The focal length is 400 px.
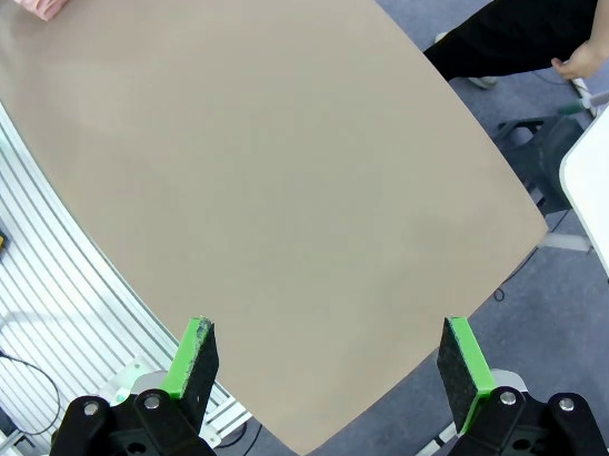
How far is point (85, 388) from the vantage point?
71.2 cm

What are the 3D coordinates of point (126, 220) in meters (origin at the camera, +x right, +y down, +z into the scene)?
(-0.273, -0.011, 0.575)

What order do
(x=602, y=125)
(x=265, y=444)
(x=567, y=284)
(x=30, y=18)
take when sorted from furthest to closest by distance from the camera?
(x=567, y=284) → (x=265, y=444) → (x=602, y=125) → (x=30, y=18)

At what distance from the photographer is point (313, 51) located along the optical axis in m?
0.593

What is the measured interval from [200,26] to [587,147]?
75.6 cm

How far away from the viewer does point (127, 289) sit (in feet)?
2.354

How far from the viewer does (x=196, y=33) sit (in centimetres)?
57.4

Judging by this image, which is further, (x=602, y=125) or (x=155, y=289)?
(x=602, y=125)

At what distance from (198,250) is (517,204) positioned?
1.769 ft

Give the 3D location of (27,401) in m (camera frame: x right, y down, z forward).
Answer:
(-0.631, 0.393, 0.698)

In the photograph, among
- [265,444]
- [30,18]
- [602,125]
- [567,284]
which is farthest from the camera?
[567,284]

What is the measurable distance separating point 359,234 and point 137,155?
0.362m

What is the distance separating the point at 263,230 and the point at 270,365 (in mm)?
213

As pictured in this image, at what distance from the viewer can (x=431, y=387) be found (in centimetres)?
154.8

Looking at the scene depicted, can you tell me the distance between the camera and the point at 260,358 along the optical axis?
0.603 meters

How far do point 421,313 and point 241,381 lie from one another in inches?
12.15

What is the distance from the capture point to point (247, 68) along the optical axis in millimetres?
584

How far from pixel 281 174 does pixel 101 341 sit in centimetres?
49.7

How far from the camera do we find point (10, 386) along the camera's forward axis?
693 mm

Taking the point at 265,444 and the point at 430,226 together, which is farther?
the point at 265,444

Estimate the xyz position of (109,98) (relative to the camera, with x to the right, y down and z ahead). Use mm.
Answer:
(-310, -205, 565)

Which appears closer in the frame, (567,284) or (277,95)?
(277,95)

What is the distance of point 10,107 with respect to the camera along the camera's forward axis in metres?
0.545
